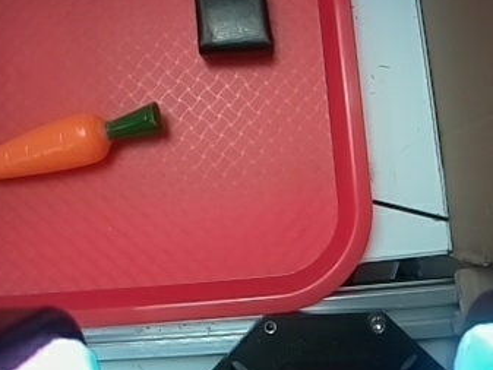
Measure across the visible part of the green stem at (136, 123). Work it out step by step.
Real size ≈ 3.3 cm
Endpoints: (108, 133), (162, 115)
Size in the image = √((162 - 108)² + (133 - 115)²) = 57 px
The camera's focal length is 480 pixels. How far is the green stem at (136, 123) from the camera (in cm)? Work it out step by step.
Distance = focal length × real size / size in the image = 480 × 3.3 / 57 = 27.8 cm
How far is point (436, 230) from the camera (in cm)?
28.0
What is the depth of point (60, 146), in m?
0.27
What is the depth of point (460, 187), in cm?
26.0
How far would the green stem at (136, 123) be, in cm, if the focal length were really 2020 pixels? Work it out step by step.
Distance = focal length × real size / size in the image = 2020 × 3.3 / 57 = 116.9 cm
